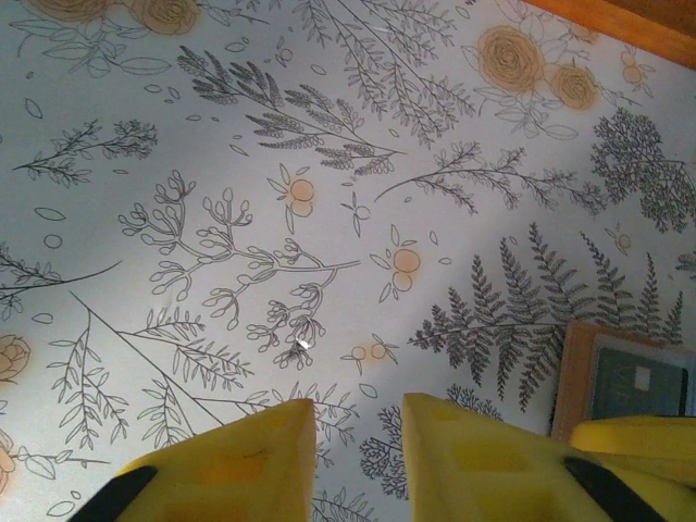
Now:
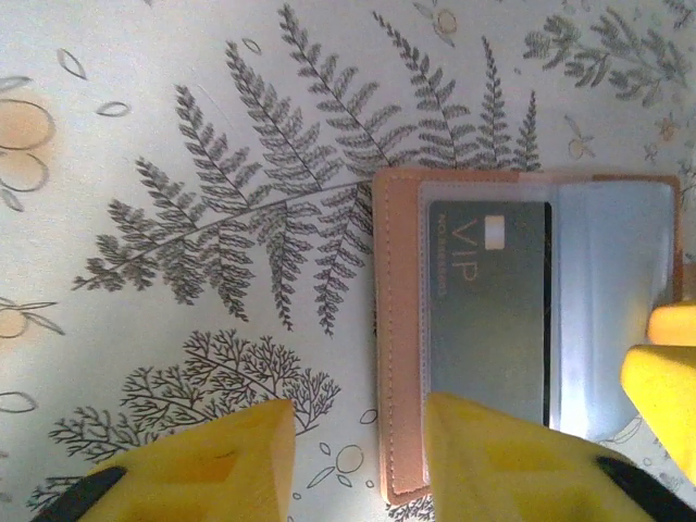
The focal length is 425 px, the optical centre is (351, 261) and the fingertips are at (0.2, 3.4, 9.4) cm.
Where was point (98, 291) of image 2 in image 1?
[416, 347]
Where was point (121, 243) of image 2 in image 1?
[432, 326]
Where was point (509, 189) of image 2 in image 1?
[656, 353]
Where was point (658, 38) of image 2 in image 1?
out of view
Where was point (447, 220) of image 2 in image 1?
[610, 361]
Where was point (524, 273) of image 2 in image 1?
[661, 412]
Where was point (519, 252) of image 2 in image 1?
[658, 397]
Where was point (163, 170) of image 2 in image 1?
[459, 294]
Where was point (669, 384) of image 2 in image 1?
out of view
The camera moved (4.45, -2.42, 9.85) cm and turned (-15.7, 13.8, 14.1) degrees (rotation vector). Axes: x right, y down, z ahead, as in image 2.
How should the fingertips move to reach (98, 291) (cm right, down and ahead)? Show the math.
Match in image 1: (416, 347)
Lens distortion: small
Corrected for the turn = (416, 347) rotated by (15.7, -13.8, -14.1) degrees = (318, 224)
Shift in x = 318 − 98 = 220 px
Pixels from centre = 318 − 351 = -33 px
Depth = (focal length × move right − pixels from centre × move ahead) ÷ shift = (425 × 4.45 − (-33) × 9.85) ÷ 220 = (1891.25 − (-325.05)) ÷ 220 = 2216.3 ÷ 220 = 10.1 cm
Right of the camera = (x − centre x) × depth ÷ focal length = (98 − 351) × 10.1 ÷ 425 = -6.0 cm
Down from the camera = (y − centre y) × depth ÷ focal length = (291 − 261) × 10.1 ÷ 425 = 0.7 cm
Offset = (right, down, depth) − fingertips = (-6.0, 0.7, 10.1) − (0.2, 3.4, 9.4) = (-6.2, -2.7, 0.7) cm
Between the fingers? no
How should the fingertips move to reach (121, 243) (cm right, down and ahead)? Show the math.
Match in image 1: (432, 326)
Lens distortion: small
Corrected for the turn = (432, 326) rotated by (15.7, -13.8, -14.1) degrees = (328, 200)
Shift in x = 328 − 121 = 207 px
Pixels from centre = 328 − 351 = -23 px
Depth = (focal length × move right − pixels from centre × move ahead) ÷ shift = (425 × 4.45 − (-23) × 9.85) ÷ 207 = (1891.25 − (-226.55)) ÷ 207 = 2117.8 ÷ 207 = 10.2 cm
Right of the camera = (x − centre x) × depth ÷ focal length = (121 − 351) × 10.2 ÷ 425 = -5.5 cm
Down from the camera = (y − centre y) × depth ÷ focal length = (243 − 261) × 10.2 ÷ 425 = -0.4 cm
Offset = (right, down, depth) − fingertips = (-5.5, -0.4, 10.2) − (0.2, 3.4, 9.4) = (-5.7, -3.8, 0.8) cm
Between the fingers? no
